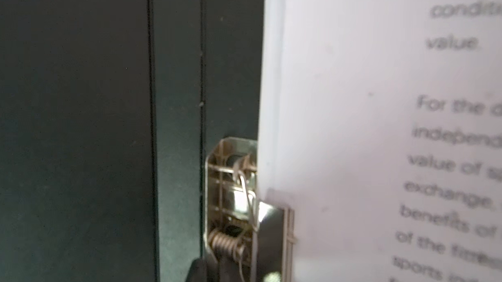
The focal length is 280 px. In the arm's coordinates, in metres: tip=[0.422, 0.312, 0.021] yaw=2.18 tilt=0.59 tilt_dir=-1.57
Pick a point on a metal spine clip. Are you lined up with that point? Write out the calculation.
Metal spine clip: at (232, 194)
Going straight down, the gripper lands at: (208, 273)
Gap right in the image ≈ 0.006 m
Gap up in the image ≈ 0.025 m
Image right, in the arm's axes = (cos(yaw), sin(yaw)) = (cos(2.18), sin(2.18)) = (-0.572, 0.820)
Image up, in the arm's axes = (-sin(yaw), cos(yaw)) = (-0.820, -0.572)
Move = gap right × image right + gap up × image up = 0.006 × (-0.572, 0.820) + 0.025 × (-0.820, -0.572) = (-0.024, -0.009) m
Goal = tip + move = (0.422, 0.312) + (-0.024, -0.009) = (0.398, 0.303) m
Distance to move = √((-0.024)² + (-0.009)²) = 0.026 m
Lined up (within 0.02 m)? 0.026 ≥ 0.02, so no
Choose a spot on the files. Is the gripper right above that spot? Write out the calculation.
Files: at (417, 83)
Going straight down, the gripper lands at: (208, 273)
Gap right in the image ≈ 0.055 m
Gap up in the image ≈ 0.061 m
Image right, in the arm's axes = (cos(yaw), sin(yaw)) = (cos(2.18), sin(2.18)) = (-0.572, 0.820)
Image up, in the arm's axes = (-sin(yaw), cos(yaw)) = (-0.820, -0.572)
Move = gap right × image right + gap up × image up = 0.055 × (-0.572, 0.820) + 0.061 × (-0.820, -0.572) = (-0.081, 0.010) m
Goal = tip + move = (0.422, 0.312) + (-0.081, 0.010) = (0.341, 0.322) m
Distance to move = √((-0.081)² + 0.010²) = 0.082 m
Lined up (within 0.02 m)? 0.082 ≥ 0.02, so no
